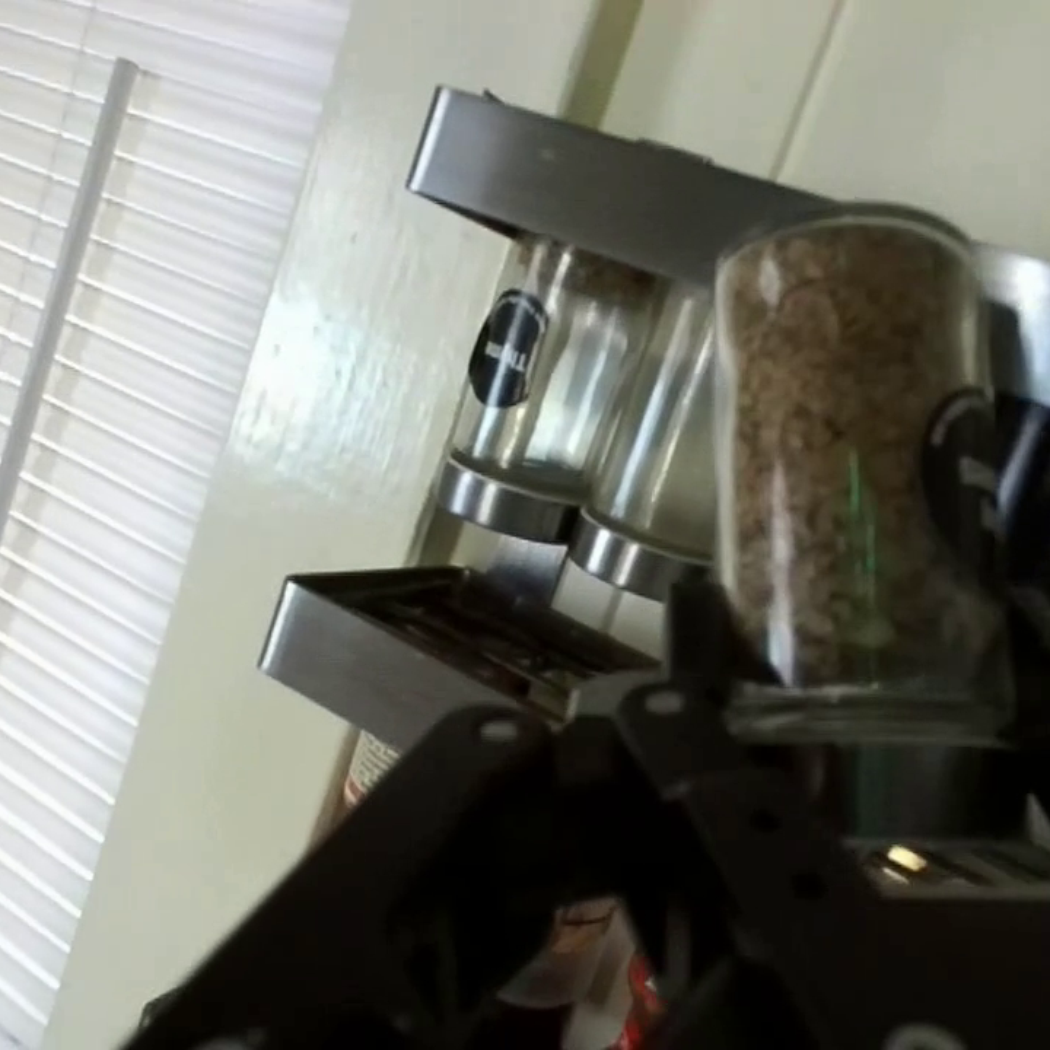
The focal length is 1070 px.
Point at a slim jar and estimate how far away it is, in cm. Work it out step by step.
Position in the image: (855, 391)
Endpoints: (717, 485), (995, 468)
Apparent span = sqrt((995 - 717)**2 + (485 - 468)**2) = 279 px
Real span ~ 4.1 cm
Distance from the camera = focal length * real span / apparent span = 1070 * 4.1 / 279 = 15.7 cm
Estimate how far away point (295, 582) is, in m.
0.27
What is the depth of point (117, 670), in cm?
53.2
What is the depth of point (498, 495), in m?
0.29
